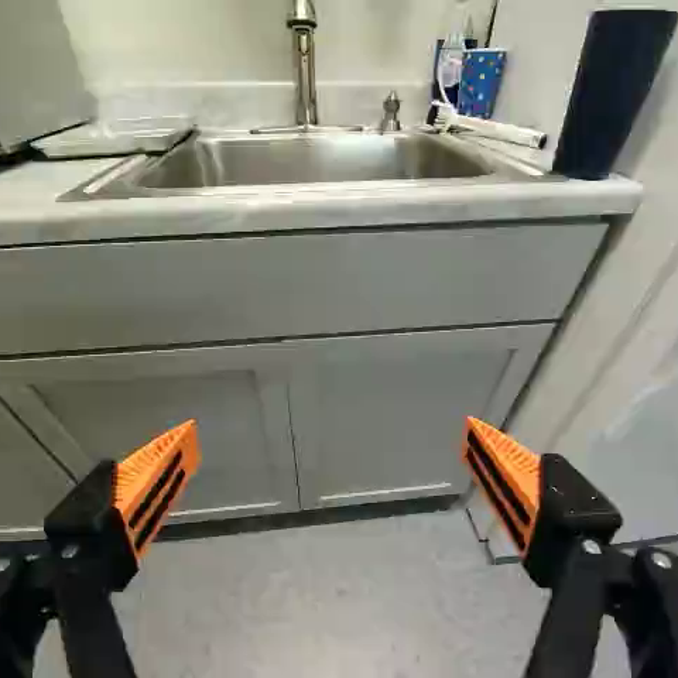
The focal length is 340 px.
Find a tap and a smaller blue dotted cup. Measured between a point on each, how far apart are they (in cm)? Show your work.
Tap: pixel (301, 69), depth ≈ 67.1 cm
Smaller blue dotted cup: pixel (482, 81), depth ≈ 68.8 cm
Difference across the image ≈ 37.2 cm
Depth difference = 68.8 − 67.1 = 1.7 cm
Distance = √(difference across the image² + depth difference²) = √(37.2² + 1.7²) = 37.2 cm
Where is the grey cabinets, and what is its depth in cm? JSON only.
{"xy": [414, 408], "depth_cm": 65.3}
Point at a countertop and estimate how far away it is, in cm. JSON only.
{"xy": [599, 201], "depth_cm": 42.7}
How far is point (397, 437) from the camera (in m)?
0.709
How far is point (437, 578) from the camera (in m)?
0.799
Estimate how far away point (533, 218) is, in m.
0.433
